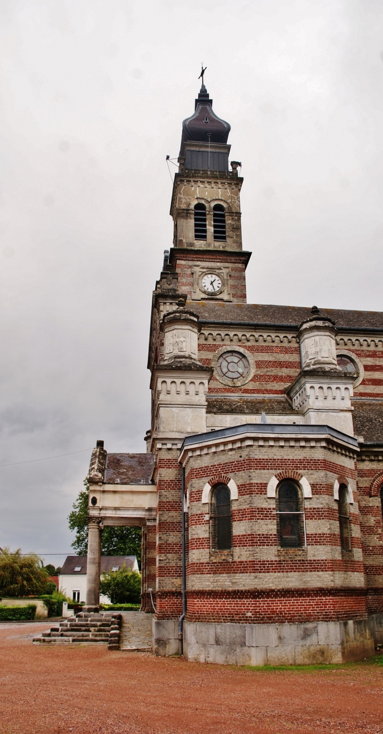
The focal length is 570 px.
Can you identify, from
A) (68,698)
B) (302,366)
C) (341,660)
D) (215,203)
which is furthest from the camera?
(215,203)

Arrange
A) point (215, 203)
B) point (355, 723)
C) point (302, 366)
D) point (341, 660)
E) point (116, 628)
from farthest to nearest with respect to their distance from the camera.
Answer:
point (215, 203) > point (302, 366) > point (116, 628) > point (341, 660) > point (355, 723)

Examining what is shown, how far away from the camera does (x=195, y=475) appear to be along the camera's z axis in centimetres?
1720

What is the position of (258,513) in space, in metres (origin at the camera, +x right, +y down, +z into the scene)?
(1.78, 3.88, 15.22)

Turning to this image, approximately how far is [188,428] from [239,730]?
40.8ft

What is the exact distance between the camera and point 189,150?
4306 centimetres

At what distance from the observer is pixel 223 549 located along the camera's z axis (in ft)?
51.9

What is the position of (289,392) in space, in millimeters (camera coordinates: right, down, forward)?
(4103, 1050, 23875)

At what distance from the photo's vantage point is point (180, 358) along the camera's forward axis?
70.8ft

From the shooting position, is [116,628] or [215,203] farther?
[215,203]

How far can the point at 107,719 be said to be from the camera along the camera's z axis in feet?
28.3

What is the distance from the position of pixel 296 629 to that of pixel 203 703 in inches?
199

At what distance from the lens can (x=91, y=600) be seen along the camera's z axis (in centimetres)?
2203

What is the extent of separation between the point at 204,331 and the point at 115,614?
482 inches

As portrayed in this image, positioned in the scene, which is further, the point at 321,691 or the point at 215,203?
the point at 215,203

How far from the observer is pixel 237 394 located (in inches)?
955

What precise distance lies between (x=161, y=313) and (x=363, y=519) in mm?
13787

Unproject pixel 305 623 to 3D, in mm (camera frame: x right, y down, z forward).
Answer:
(2884, 6485, 14469)

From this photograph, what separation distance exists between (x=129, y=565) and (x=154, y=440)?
3657cm

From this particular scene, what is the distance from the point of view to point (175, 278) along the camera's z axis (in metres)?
30.0

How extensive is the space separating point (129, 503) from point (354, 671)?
36.9ft

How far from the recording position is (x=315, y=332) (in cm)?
2355

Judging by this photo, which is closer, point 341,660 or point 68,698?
point 68,698
